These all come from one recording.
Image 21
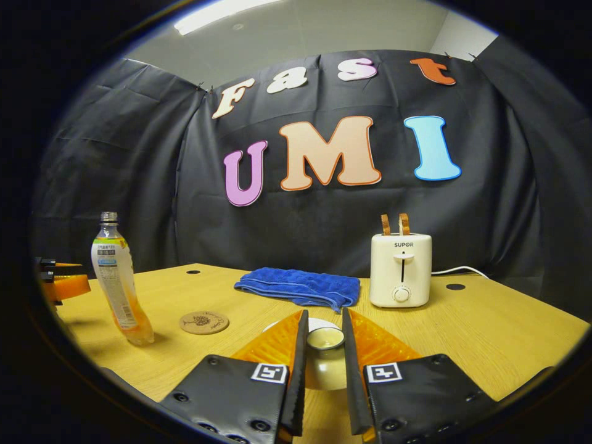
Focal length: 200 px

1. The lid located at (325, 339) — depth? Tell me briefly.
Roughly 4.3 inches.
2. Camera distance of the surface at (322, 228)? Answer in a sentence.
The surface at (322, 228) sits about 31.1 inches away.
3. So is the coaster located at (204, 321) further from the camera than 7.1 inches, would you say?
yes
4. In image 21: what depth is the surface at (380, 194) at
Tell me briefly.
27.8 inches, roughly.
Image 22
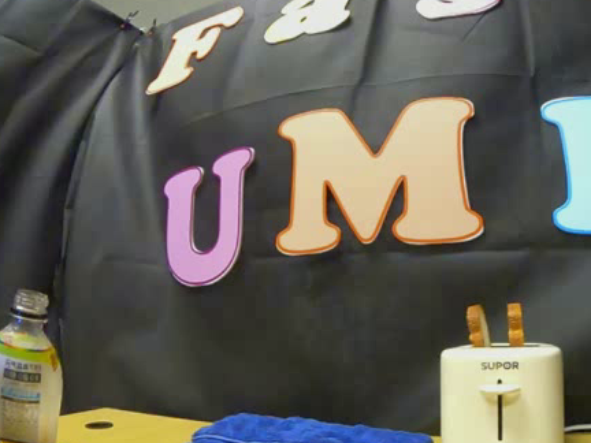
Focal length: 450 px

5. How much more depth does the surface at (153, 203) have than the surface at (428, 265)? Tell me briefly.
Just about 14.3 inches.
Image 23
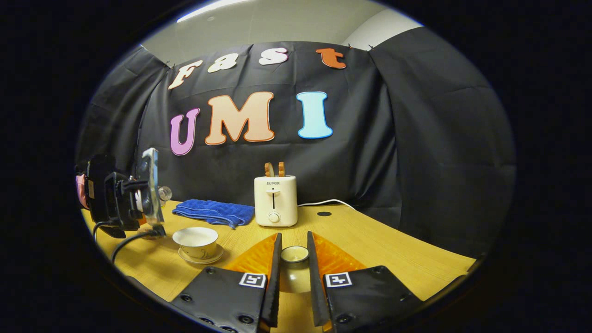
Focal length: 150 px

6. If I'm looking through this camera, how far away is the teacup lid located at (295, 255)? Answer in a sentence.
The teacup lid located at (295, 255) sits about 4.4 inches away.
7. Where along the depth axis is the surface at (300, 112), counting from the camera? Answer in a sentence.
I'd say 31.7 inches.
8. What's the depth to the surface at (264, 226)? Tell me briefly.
About 18.2 inches.
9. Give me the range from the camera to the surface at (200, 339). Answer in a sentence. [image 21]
That's 9.8 inches.
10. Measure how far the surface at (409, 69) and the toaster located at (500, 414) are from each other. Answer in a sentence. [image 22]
It's about 33.4 inches.
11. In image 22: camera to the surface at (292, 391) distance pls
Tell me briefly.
33.0 inches from the camera.
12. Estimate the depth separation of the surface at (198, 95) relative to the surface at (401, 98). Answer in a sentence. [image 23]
It's 5.6 inches deeper.
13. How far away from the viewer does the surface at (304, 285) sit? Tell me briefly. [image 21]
Estimated at 19.6 inches.
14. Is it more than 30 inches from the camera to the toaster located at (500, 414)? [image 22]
no
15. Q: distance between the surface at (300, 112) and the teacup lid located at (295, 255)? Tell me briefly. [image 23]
Estimated: 33.0 inches.
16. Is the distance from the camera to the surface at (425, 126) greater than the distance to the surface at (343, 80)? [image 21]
no
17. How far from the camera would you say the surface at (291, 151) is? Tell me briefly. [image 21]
About 32.5 inches.
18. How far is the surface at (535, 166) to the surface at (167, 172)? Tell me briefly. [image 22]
Straight line: 35.4 inches.
